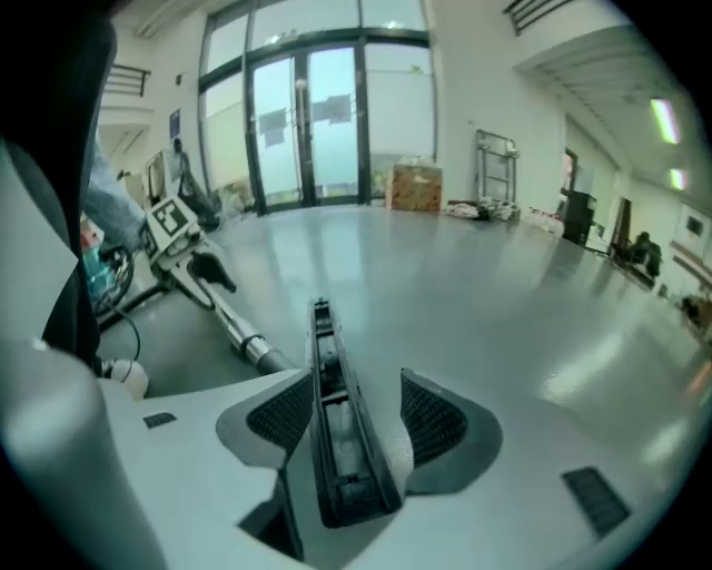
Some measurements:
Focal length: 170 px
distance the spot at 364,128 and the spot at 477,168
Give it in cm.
155.5 centimeters.
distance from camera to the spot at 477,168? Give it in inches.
64.5 inches.
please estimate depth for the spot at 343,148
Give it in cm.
190.2 centimeters.
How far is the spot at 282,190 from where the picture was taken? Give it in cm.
219.1 centimeters.
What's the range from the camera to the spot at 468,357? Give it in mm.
210 millimeters.
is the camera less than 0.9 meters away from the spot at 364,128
No.
